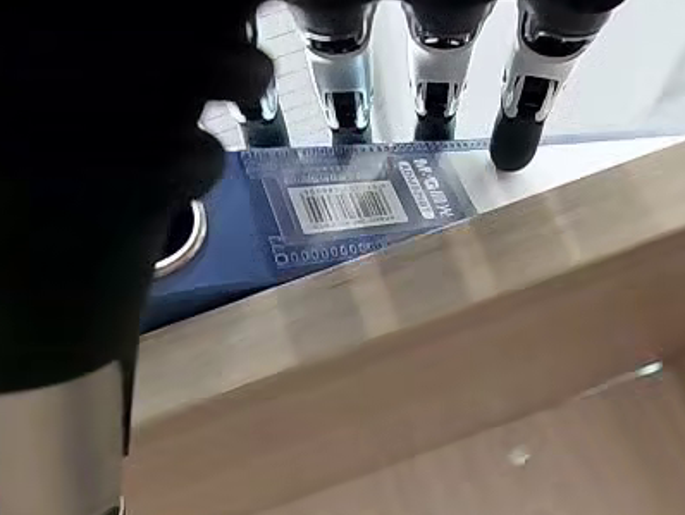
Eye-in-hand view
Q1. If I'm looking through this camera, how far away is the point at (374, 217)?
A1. 0.149 m

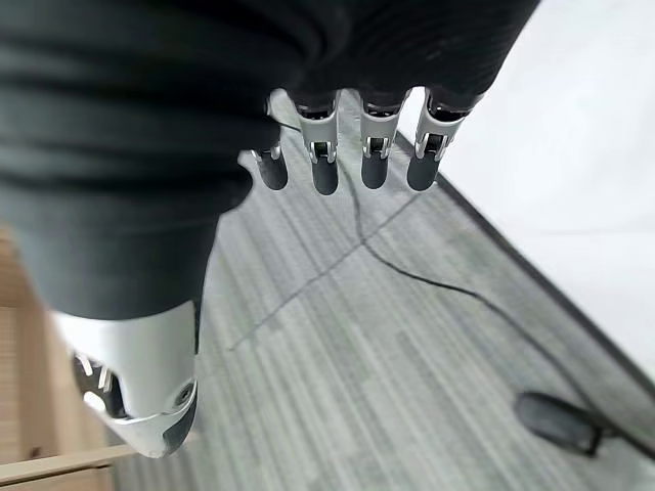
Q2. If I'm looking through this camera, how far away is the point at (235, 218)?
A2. 0.988 m

